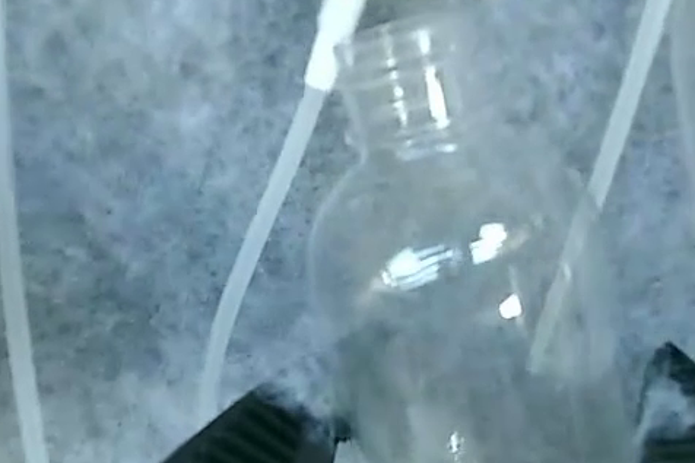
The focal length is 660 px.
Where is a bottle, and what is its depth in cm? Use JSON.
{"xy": [463, 196], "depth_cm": 10.3}
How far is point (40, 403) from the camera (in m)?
0.134
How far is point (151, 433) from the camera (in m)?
0.135
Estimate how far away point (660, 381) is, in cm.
10.8
